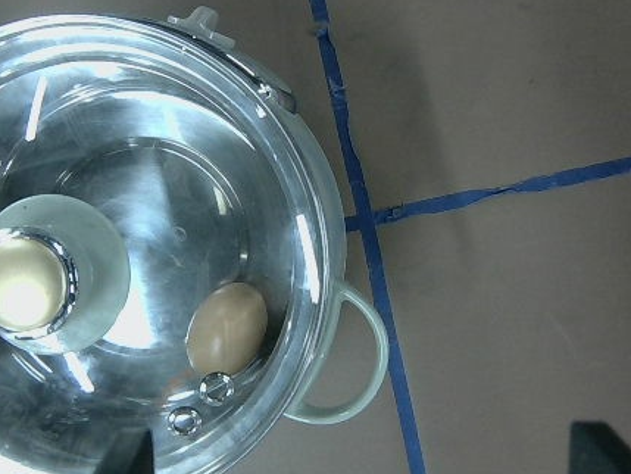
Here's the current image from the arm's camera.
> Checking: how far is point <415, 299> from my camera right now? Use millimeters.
453 mm
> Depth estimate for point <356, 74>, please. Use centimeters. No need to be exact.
44 cm
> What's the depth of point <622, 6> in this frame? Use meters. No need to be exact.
0.43 m
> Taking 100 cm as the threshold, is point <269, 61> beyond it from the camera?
No
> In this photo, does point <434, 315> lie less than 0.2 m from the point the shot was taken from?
No
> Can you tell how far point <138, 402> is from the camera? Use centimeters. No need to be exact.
40 cm
